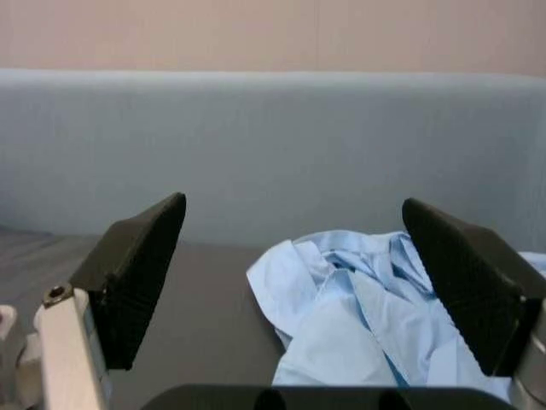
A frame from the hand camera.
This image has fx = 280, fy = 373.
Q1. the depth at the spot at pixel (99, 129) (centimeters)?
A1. 77.9 centimetres

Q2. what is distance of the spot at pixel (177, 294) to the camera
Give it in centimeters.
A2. 51.9 centimetres

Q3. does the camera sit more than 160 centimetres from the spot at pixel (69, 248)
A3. nope

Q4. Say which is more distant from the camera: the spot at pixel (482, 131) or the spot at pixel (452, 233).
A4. the spot at pixel (482, 131)

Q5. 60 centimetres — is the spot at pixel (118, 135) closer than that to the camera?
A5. nope

